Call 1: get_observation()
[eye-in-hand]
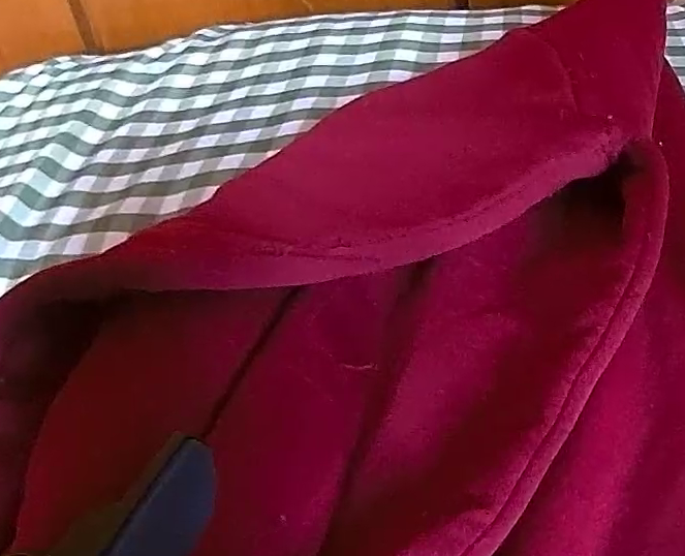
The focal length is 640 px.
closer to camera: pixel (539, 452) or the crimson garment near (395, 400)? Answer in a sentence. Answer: The closer one is pixel (539, 452).
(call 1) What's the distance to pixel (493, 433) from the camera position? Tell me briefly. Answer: Roughly 19.2 centimetres.
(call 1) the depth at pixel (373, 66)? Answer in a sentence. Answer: I'd say 43.7 centimetres.
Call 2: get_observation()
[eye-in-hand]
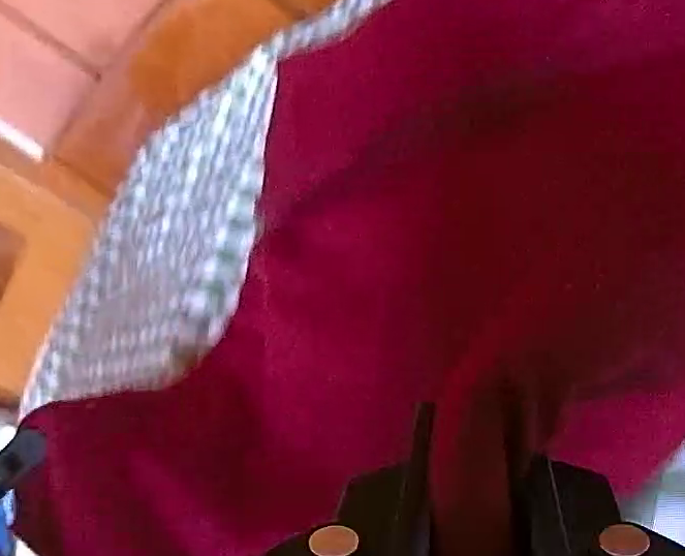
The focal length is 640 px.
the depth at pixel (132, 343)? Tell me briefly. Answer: 64.3 centimetres, roughly.
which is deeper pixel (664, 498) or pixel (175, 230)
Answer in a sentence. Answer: It's pixel (175, 230).
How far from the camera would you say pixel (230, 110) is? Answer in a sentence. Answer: I'd estimate 71.5 centimetres.
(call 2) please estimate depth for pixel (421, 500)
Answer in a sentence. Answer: That's 8.9 centimetres.
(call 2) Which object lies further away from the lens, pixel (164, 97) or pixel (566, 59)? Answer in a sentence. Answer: I think pixel (164, 97).
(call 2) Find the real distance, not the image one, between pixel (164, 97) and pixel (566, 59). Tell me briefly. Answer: Close to 80.9 centimetres.
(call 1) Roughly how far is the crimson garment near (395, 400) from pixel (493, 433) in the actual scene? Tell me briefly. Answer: About 3.7 centimetres.
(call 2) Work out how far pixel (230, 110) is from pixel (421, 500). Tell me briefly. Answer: 68.1 centimetres or so.
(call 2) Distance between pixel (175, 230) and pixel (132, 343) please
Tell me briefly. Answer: Straight line: 13.1 centimetres.
